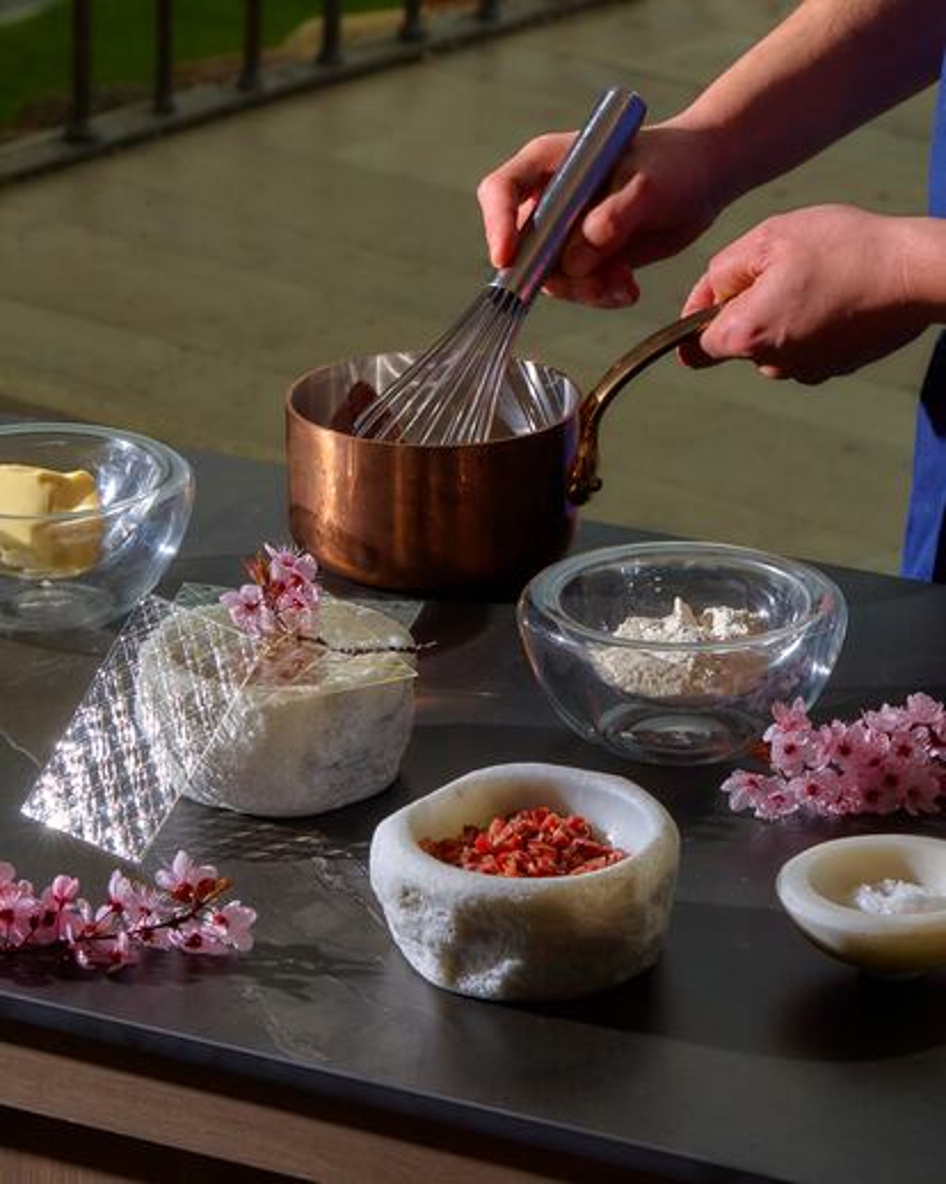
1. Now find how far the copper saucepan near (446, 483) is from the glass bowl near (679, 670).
The real-world distance between the glass bowl near (679, 670) and the copper saucepan near (446, 483) is approximately 0.21m.
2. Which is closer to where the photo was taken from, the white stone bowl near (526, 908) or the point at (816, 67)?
Measured from the camera, the closer of the white stone bowl near (526, 908) and the point at (816, 67) is the white stone bowl near (526, 908).
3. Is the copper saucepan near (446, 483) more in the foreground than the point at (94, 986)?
no
